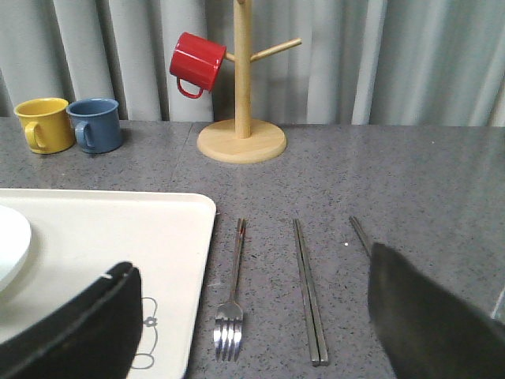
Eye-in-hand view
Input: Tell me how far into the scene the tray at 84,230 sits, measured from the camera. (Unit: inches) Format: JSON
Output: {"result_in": 17.5}
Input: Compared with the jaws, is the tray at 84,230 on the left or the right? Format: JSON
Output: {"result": "left"}
